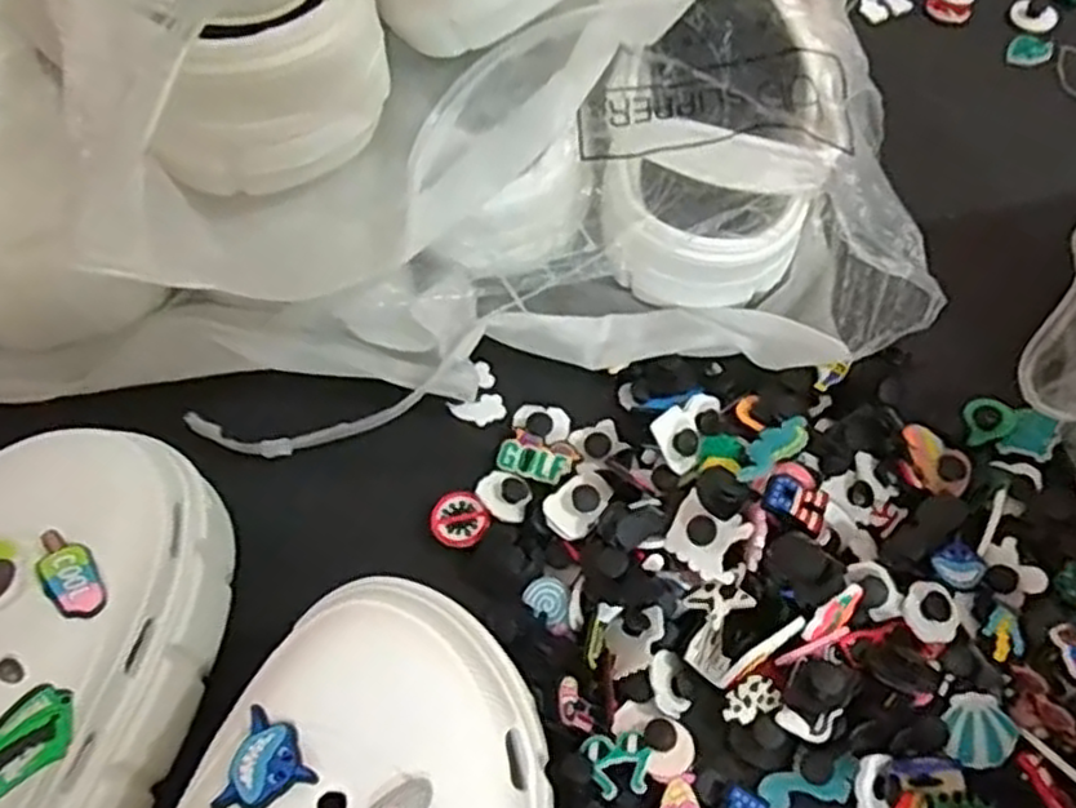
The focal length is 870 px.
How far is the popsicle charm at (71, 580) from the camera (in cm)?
27.1
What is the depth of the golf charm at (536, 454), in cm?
37.8
